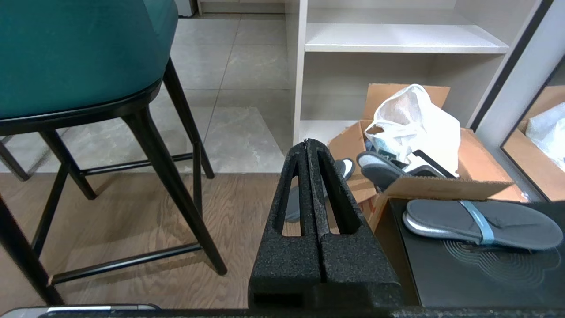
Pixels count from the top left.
1. Estimate depth: point column 144, row 131.
[A] 453 millimetres
[B] 820 millimetres
[C] 250 millimetres
A
2. What distance is point column 496, row 243 from the camera at?
[A] 537 millimetres
[B] 382 millimetres
A
3. Quick sanity check: point column 255, row 137 more than 700 millimetres out from the camera?
[A] Yes
[B] No
A
4. depth of point column 238, row 153
[A] 1679 millimetres
[B] 1083 millimetres
B
5. Say whether point column 470, row 278 is located less than 850 millimetres from the camera that shot this.
[A] No
[B] Yes
B
6. How far off is point column 486, row 151 from whoever took this picture?
[A] 501 millimetres
[B] 797 millimetres
[C] 315 millimetres
B
